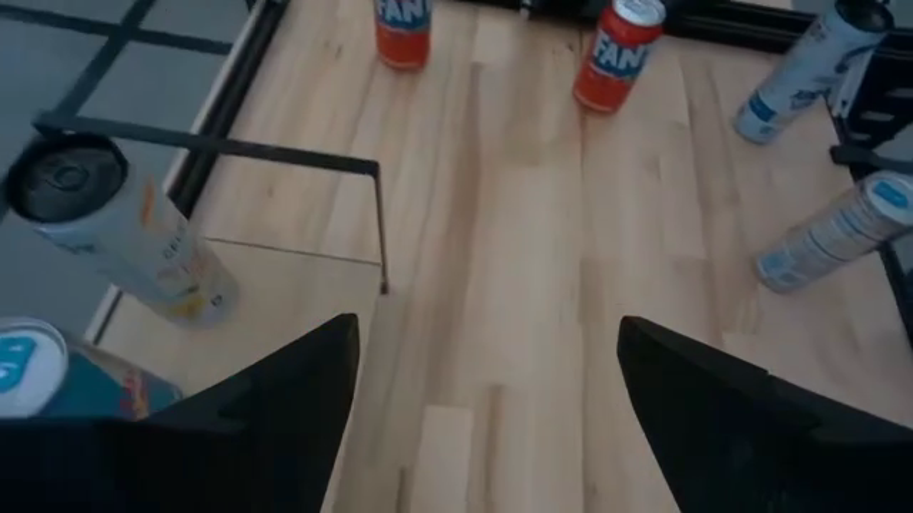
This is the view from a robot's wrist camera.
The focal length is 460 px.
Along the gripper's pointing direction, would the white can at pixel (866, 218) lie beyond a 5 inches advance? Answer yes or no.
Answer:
yes
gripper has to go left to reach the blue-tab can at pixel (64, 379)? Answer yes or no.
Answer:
yes
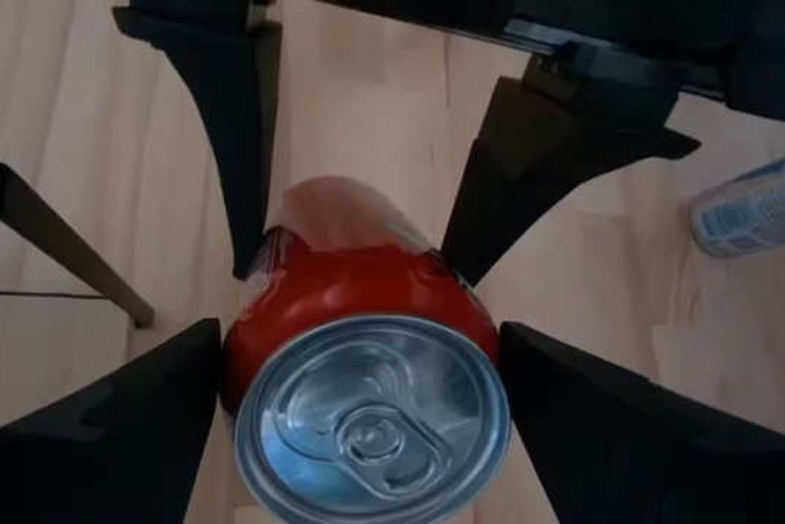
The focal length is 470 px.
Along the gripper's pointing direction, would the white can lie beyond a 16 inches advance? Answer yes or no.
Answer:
no
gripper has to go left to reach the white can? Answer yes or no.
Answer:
no
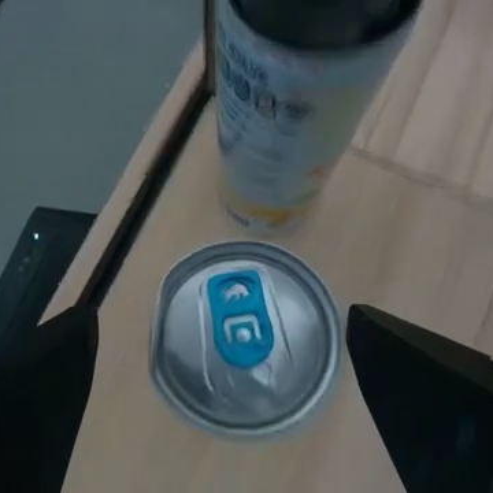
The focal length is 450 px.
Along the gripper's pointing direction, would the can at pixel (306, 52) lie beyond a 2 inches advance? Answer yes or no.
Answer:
no
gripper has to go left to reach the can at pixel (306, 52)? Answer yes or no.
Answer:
no
